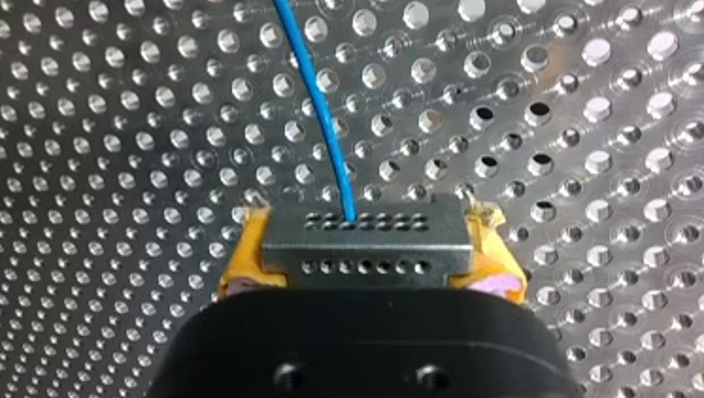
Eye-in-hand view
**Estimate the distance from the camera to pixel 265,261. Use cm.**
11.9

**What's the additional depth of pixel 42,266 compared with pixel 502,185 in cm?**
12.5

**What's the straight distance from pixel 680,76 over to pixel 102,300 in cm?**
31.7

**Check which of pixel 429,257 and pixel 102,300 is farther from the camera.**
pixel 102,300

**Which of pixel 680,76 and pixel 435,219 is at the front, depth-wise?**
pixel 435,219

**How far do you reckon pixel 429,257 is from pixel 502,185 in cm?**
11.7

